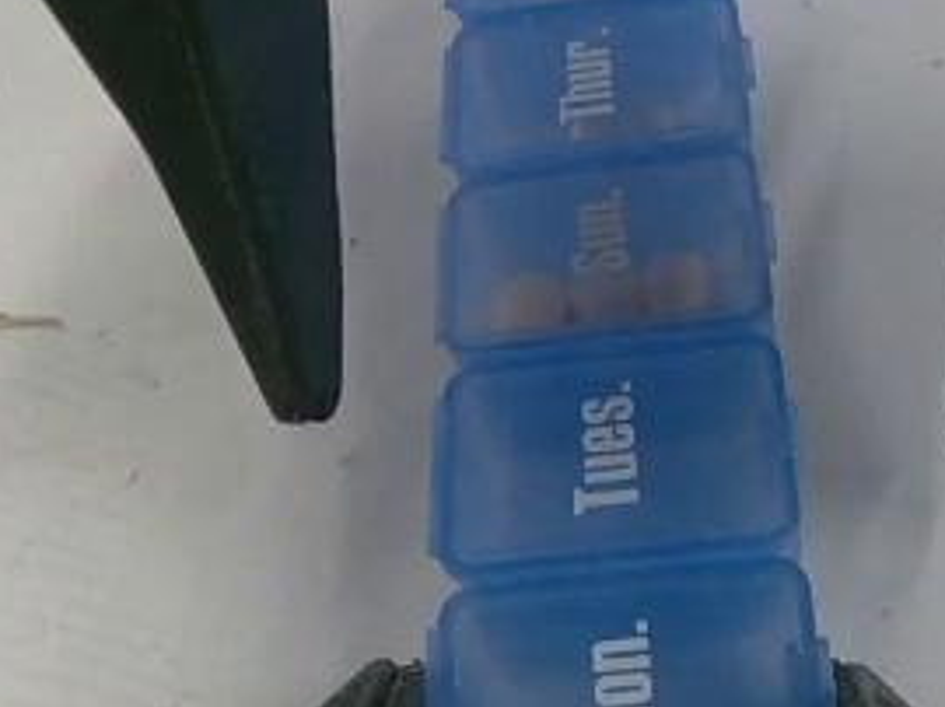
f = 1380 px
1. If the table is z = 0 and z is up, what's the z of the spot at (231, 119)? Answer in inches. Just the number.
2.8
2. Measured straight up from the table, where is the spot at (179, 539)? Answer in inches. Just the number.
0.0
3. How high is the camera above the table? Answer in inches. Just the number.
5.8
